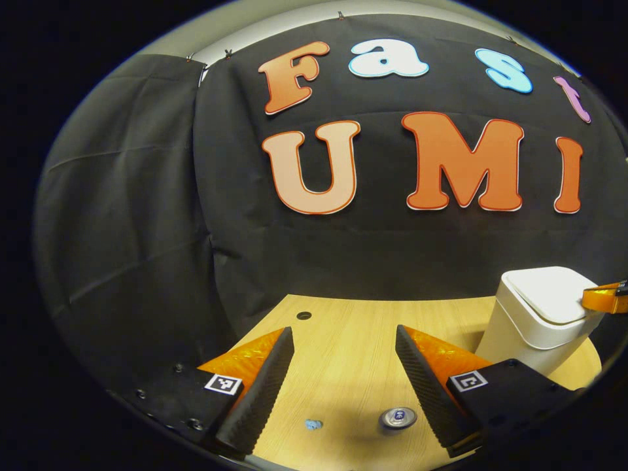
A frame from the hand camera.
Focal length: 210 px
| dist the wooden table @ (348, 328) to the spot at (419, 200) | 43.3 cm |
| which nearer the spot at (341, 327) or the spot at (254, 286) | The spot at (341, 327) |
| further back: the spot at (282, 297) or the wooden table @ (348, 328) | The spot at (282, 297) |
